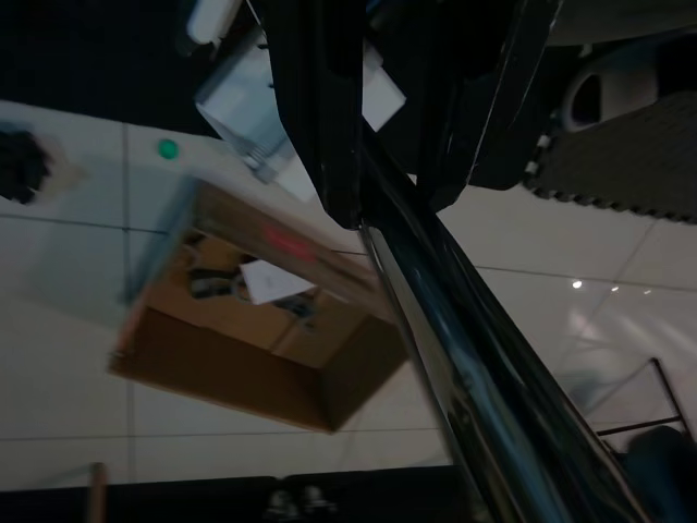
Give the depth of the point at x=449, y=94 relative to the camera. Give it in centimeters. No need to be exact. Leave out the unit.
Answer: 7
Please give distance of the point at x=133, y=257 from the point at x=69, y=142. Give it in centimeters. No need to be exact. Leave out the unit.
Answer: 19
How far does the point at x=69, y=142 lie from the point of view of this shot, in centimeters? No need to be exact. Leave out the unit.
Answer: 58
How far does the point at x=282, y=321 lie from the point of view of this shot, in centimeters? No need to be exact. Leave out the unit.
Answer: 80
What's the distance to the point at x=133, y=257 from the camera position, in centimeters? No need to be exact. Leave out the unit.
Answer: 68
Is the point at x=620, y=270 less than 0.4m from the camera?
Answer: no
